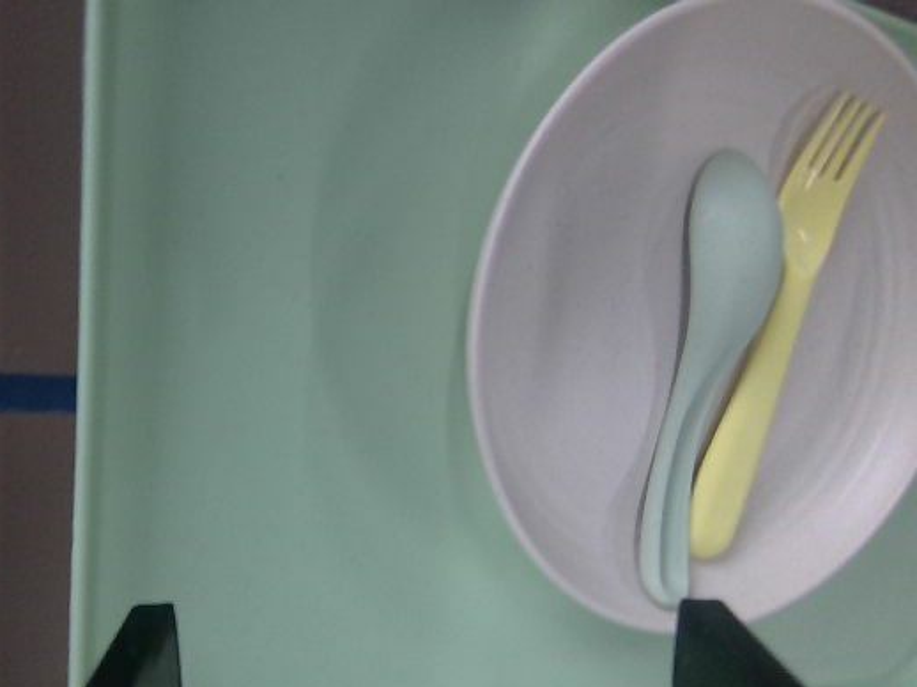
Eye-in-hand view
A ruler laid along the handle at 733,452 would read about 101 mm.
